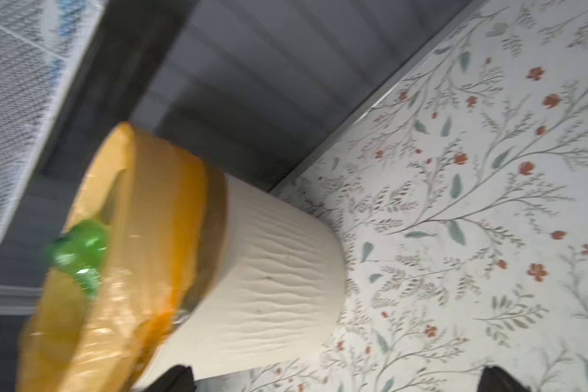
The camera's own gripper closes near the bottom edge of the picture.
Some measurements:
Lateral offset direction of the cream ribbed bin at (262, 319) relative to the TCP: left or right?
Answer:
left
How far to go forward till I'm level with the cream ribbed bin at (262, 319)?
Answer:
179 millimetres
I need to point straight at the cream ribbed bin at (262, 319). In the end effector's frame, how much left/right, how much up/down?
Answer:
78 millimetres left and 154 millimetres down
